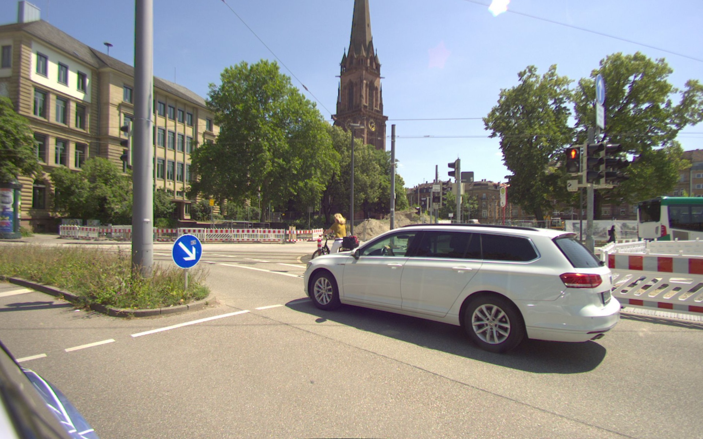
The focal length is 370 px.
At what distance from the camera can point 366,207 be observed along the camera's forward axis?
79.7 metres

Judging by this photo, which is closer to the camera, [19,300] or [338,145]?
[19,300]

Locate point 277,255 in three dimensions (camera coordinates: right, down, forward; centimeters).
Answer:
(-330, 177, 1767)

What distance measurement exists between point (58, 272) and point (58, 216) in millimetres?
40102

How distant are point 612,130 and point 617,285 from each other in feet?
164

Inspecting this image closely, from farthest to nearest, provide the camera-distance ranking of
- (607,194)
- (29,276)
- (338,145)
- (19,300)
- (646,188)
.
(338,145) > (607,194) > (646,188) > (29,276) > (19,300)

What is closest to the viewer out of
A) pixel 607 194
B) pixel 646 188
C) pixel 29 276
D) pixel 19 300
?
pixel 19 300

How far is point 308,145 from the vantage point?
1762 inches

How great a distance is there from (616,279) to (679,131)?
165ft

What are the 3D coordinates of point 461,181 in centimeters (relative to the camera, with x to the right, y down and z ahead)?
(361, -112, 1144)

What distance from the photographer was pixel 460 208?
11.3 meters

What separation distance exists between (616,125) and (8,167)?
185ft

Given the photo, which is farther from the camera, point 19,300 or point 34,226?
point 34,226

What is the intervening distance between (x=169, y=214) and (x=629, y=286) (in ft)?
135

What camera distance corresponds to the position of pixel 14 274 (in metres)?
8.87

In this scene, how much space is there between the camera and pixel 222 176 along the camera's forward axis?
40544mm

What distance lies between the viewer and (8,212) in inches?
1153

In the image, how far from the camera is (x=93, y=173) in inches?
1453

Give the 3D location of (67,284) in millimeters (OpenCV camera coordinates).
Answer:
(-5727, 1315, 7500)

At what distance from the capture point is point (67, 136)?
40.6 meters

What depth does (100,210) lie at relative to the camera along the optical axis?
127 ft

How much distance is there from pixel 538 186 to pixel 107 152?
5111cm

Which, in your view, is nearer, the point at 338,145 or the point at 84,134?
the point at 84,134
